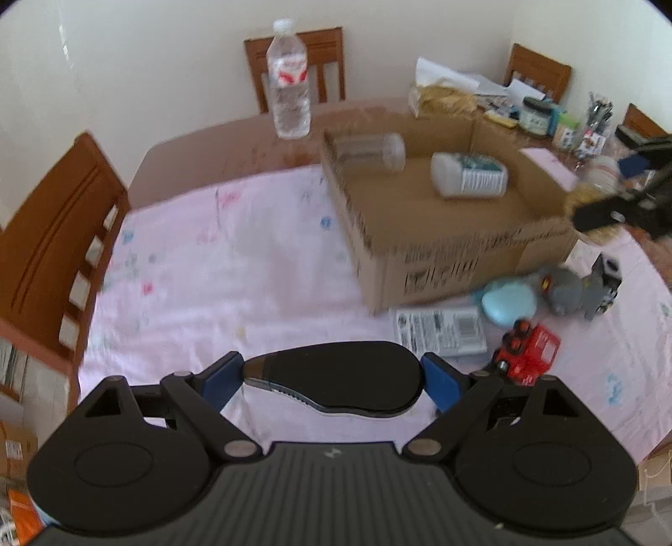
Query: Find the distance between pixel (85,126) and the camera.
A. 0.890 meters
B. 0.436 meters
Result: A
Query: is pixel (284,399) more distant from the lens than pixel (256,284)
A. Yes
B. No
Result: B
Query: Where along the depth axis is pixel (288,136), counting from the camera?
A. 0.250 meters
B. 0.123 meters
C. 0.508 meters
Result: C
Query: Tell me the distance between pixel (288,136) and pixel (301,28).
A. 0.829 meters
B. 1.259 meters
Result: A
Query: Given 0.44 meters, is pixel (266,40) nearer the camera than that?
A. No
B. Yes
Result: A
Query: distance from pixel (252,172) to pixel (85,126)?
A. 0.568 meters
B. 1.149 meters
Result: B
